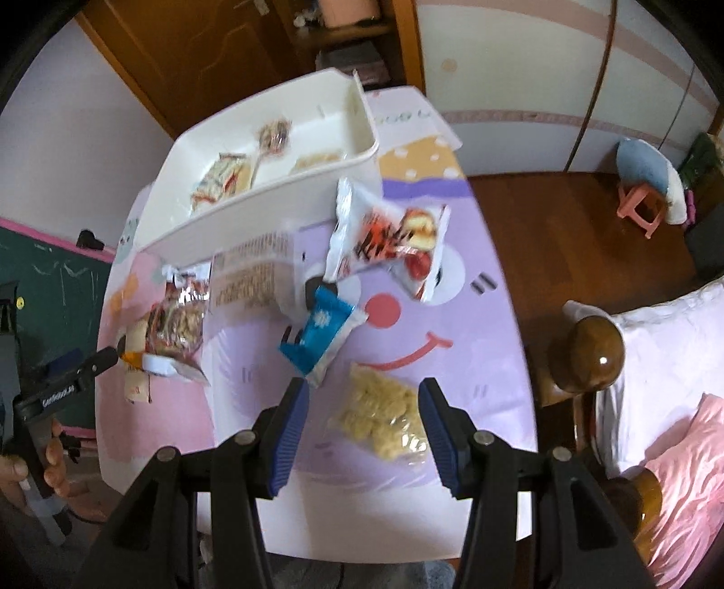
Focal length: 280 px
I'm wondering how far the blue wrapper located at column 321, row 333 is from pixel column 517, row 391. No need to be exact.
179 mm
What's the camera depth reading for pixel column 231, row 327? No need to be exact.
281 mm
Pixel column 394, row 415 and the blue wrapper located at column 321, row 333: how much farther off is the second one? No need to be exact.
41 mm
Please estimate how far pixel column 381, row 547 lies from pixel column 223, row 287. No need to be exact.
289 mm
